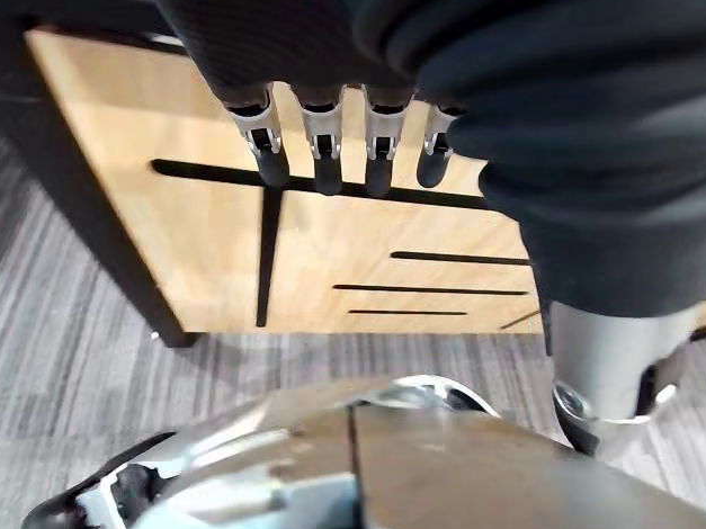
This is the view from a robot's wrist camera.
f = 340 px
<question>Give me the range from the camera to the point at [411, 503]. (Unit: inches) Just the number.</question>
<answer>4.3</answer>
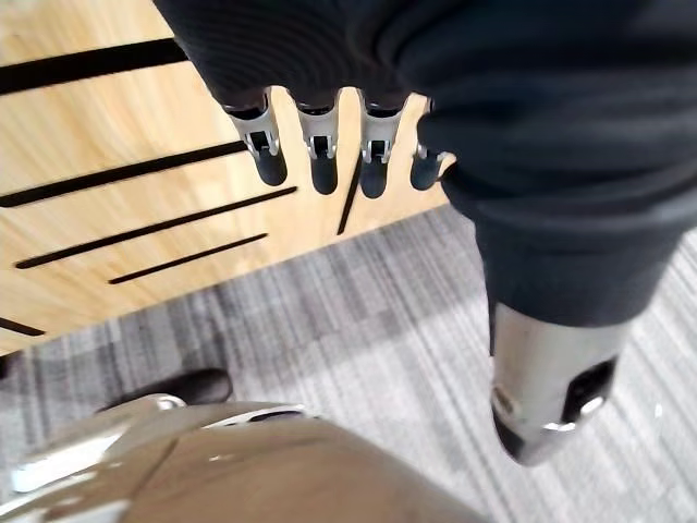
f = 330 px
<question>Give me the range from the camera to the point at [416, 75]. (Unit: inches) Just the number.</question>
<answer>2.3</answer>
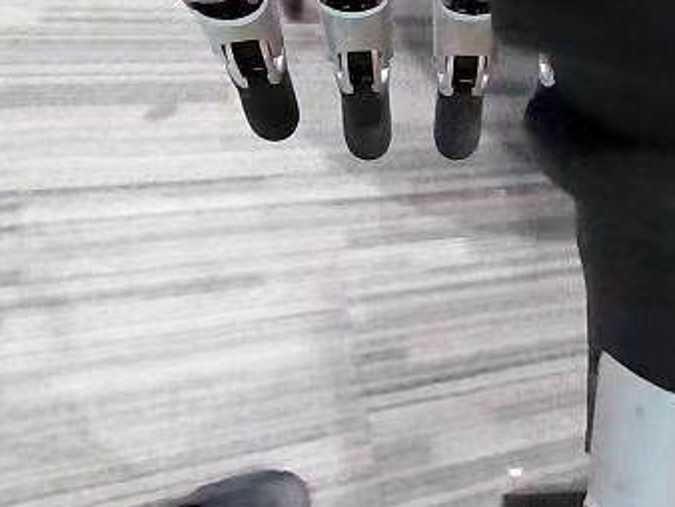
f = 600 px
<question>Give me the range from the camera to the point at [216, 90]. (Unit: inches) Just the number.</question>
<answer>30.6</answer>
